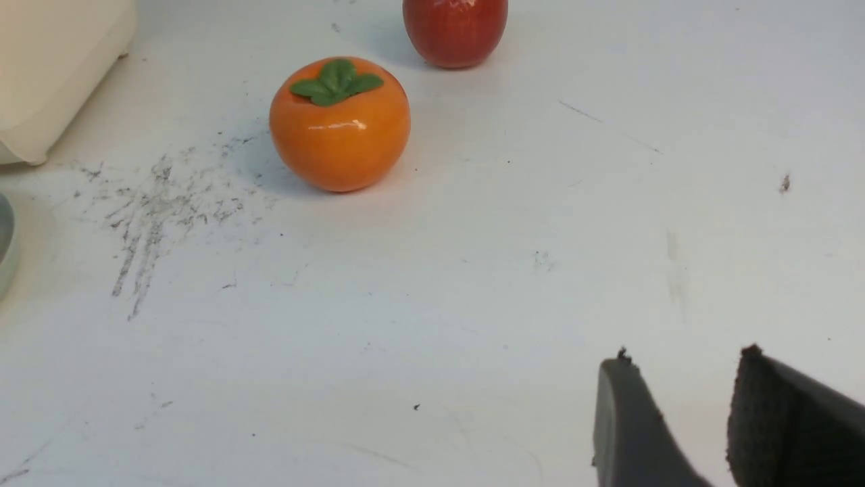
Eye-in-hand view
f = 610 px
<question>How wide is the orange persimmon from the gripper's point of view? (Unit: cm) Digits only.</question>
<answer>8.1</answer>
<question>Next: the cream-white bread machine or the pale blue-green plate, which is closer to the camera?</question>
<answer>pale blue-green plate</answer>
